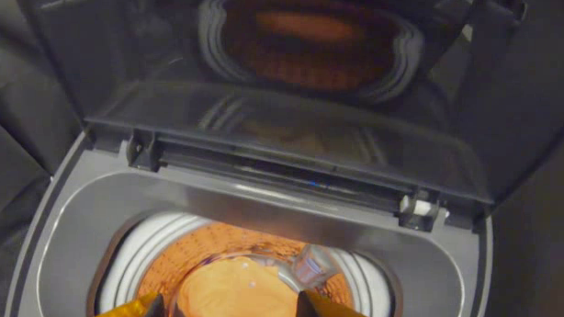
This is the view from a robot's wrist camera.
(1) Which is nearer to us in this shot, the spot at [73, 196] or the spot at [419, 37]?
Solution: The spot at [419, 37]
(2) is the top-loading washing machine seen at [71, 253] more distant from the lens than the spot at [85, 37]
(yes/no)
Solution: Yes
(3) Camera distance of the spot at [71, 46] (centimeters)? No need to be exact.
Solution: 16 centimeters
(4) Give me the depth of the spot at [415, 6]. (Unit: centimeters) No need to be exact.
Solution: 11 centimeters
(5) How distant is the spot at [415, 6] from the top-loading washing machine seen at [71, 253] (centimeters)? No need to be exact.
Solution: 32 centimeters
